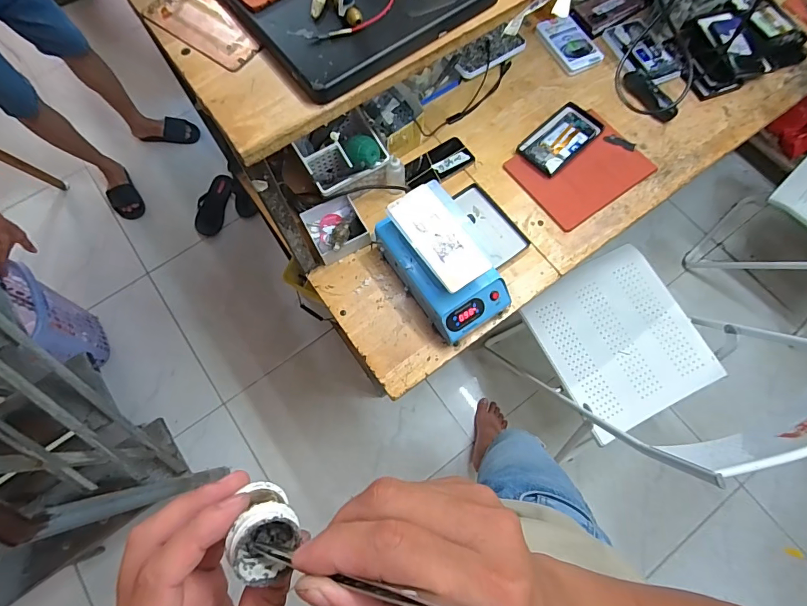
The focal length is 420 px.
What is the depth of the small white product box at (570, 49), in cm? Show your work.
Edges: (547, 19), (586, 70)
Physical size ≈ 14.5 cm
Size in the image = √((586 − 547)² + (70 − 19)²) = 64 px
Depth = focal length × physical size / size in the image = 420 × 14.5 / 64 = 95.2 cm
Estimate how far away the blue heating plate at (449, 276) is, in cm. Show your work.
Edges: (400, 198), (484, 322)
Physical size ≈ 26.8 cm
Size in the image = √((484 − 400)² + (322 − 198)²) = 150 px
Depth = focal length × physical size / size in the image = 420 × 26.8 / 150 = 75.0 cm
